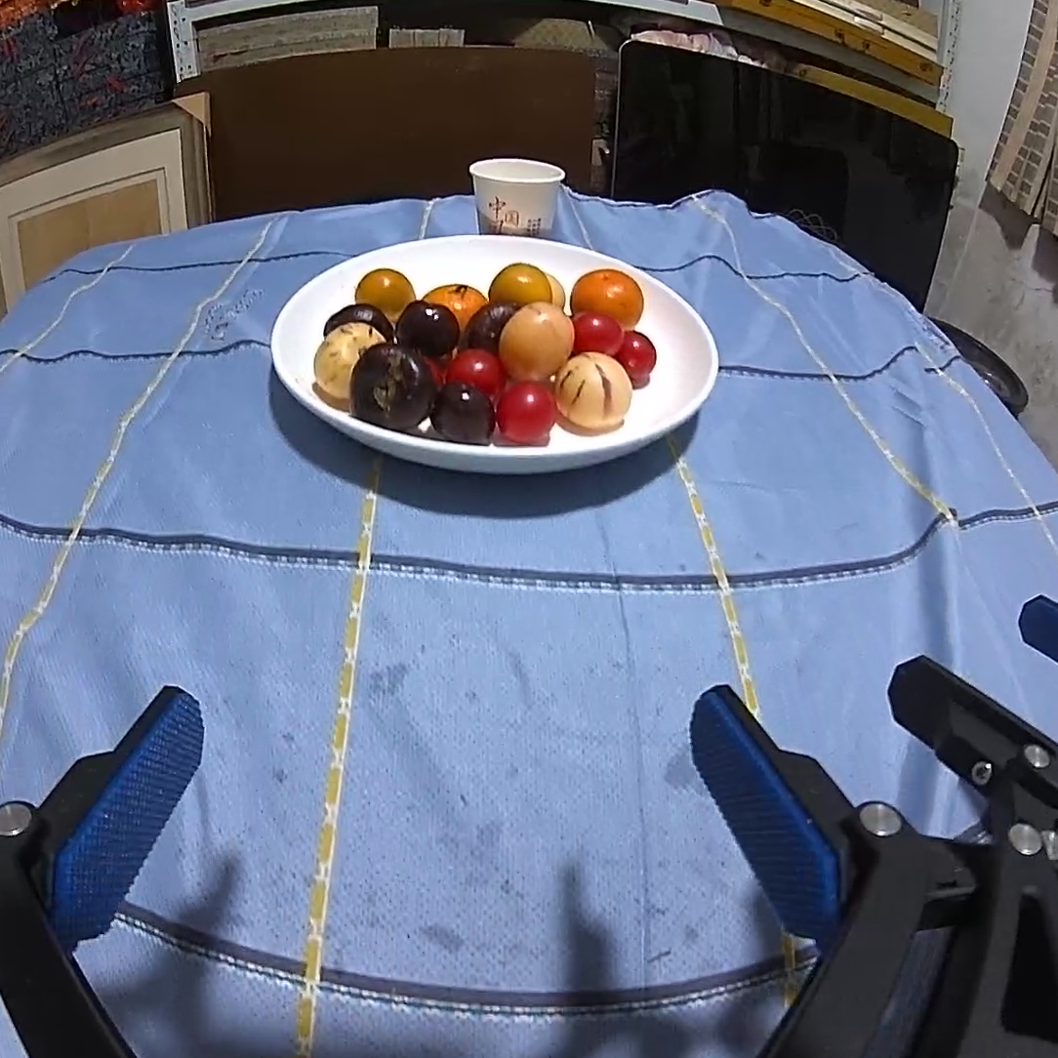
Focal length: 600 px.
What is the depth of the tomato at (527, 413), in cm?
29.0
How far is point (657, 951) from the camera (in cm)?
14.9
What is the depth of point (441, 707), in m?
0.212
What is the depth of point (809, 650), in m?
0.222
